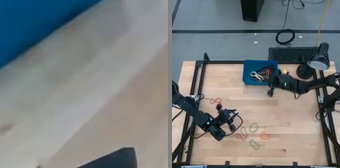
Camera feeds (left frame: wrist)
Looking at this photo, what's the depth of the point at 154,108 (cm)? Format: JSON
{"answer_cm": 25.5}
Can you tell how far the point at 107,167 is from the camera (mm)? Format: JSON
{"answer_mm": 80}
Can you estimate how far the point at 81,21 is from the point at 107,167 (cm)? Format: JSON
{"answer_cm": 30.7}
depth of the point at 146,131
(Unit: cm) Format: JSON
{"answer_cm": 24.0}
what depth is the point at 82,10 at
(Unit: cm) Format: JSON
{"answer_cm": 38.9}
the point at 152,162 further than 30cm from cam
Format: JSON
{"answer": false}
